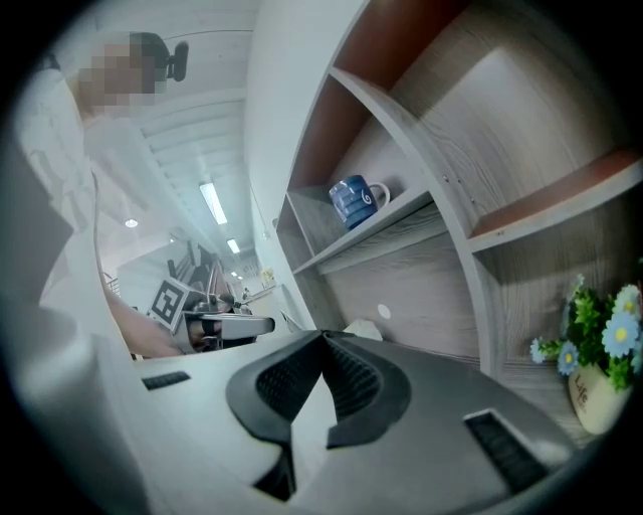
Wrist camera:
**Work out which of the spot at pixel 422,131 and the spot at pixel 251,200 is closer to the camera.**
the spot at pixel 422,131

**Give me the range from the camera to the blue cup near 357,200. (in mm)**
251 mm

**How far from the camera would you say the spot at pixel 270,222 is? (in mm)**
1406 mm

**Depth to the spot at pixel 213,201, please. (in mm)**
1873 mm

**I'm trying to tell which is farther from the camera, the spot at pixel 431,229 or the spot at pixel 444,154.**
the spot at pixel 431,229

